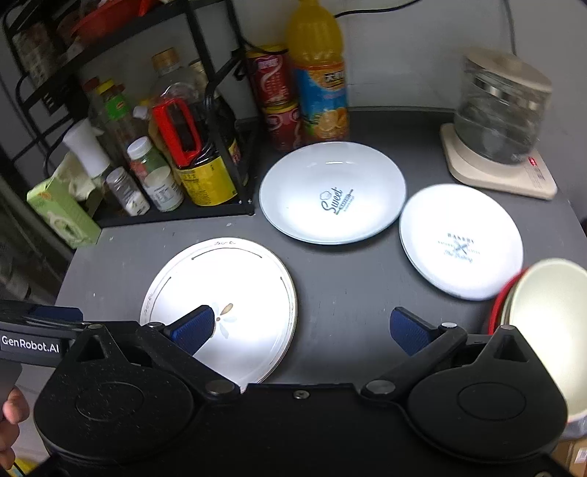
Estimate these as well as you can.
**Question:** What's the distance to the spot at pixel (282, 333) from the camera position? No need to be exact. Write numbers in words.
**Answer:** Ten inches

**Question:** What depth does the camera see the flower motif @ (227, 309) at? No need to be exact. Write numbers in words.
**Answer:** Twelve inches

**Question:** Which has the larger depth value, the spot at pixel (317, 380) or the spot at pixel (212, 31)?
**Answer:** The spot at pixel (212, 31)

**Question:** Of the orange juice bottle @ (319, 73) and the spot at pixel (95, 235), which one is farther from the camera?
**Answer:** The spot at pixel (95, 235)

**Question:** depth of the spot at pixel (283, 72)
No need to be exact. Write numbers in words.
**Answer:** Fourteen inches

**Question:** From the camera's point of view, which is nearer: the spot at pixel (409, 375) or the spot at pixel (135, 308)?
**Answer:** The spot at pixel (409, 375)

